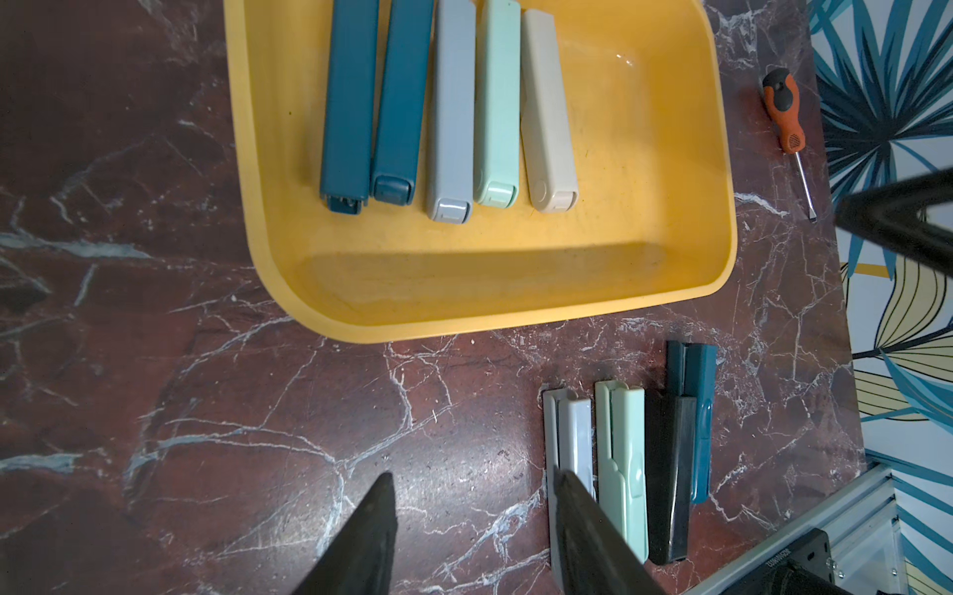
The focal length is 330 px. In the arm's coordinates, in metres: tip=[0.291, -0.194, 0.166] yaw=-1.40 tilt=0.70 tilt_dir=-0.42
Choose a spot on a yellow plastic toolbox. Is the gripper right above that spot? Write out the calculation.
Yellow plastic toolbox: at (382, 275)
Going straight down, the gripper lands at: (383, 394)
Error right in the image ≈ -0.003 m
Error up in the image ≈ 0.077 m
Image right, in the arm's axes = (cos(yaw), sin(yaw)) = (cos(-1.40), sin(-1.40)) = (0.170, -0.985)
Image up, in the arm's axes = (-sin(yaw), cos(yaw)) = (0.985, 0.170)
Move = error right * image right + error up * image up = -0.003 * (0.170, -0.985) + 0.077 * (0.985, 0.170) = (0.075, 0.016) m
New position = tip + move = (0.291, -0.194) + (0.075, 0.016) = (0.366, -0.178) m
Length of the move = sqrt(0.075^2 + 0.016^2) = 0.077 m
Lined up (within 0.02 m)? 0.077 >= 0.02, so no
